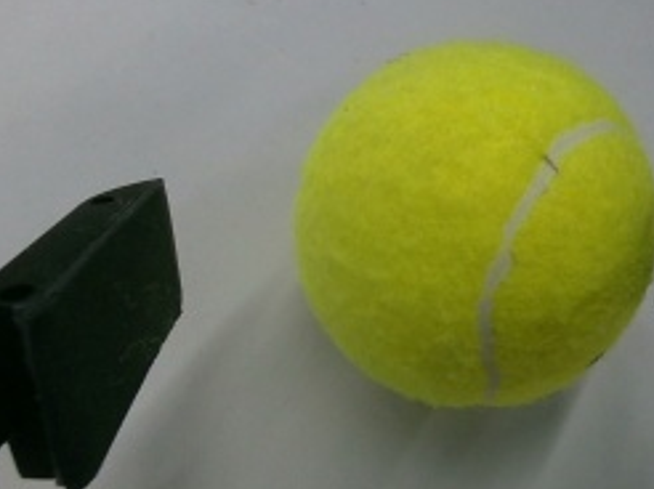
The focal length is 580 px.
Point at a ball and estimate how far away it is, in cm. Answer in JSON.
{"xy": [477, 224], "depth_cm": 8.1}
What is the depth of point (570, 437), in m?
0.129
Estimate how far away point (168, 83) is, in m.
0.160
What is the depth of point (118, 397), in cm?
7.9
